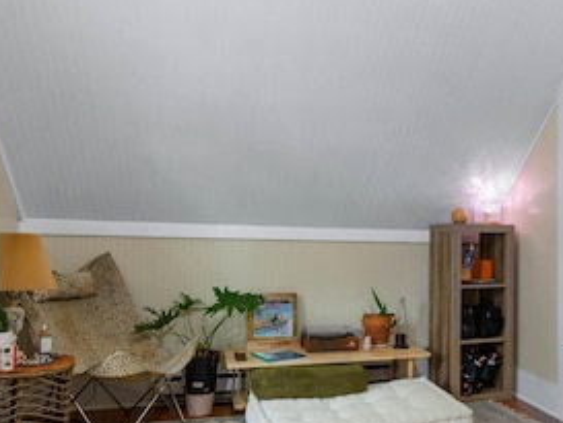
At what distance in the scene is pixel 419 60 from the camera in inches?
130

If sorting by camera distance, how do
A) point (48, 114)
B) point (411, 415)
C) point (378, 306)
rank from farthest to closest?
point (378, 306) → point (48, 114) → point (411, 415)

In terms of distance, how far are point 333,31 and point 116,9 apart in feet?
3.36

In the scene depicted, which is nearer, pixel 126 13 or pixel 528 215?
pixel 126 13

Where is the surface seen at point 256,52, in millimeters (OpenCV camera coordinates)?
(-98, -822, 3267)

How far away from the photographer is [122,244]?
4.15 meters

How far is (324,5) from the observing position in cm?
306

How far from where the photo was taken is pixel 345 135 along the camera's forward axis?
12.1 ft

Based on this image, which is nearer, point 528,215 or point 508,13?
point 508,13

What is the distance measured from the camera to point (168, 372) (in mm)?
3285

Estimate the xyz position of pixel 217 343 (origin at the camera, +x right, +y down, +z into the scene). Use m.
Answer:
(-0.40, 0.90, 4.17)

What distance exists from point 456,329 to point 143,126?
90.2 inches

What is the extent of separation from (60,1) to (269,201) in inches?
63.5

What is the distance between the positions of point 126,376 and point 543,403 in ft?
8.10

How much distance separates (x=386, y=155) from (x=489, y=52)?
919 mm

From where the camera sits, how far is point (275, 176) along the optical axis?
12.9 feet

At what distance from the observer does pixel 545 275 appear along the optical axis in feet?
11.7

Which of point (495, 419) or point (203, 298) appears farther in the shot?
point (203, 298)

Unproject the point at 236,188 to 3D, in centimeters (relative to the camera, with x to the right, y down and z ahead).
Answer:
(-25, -14, 398)

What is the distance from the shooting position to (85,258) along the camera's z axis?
4122mm

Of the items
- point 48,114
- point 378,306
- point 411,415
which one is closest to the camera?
point 411,415

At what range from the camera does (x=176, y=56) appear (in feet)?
10.8

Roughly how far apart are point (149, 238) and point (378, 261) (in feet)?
5.13
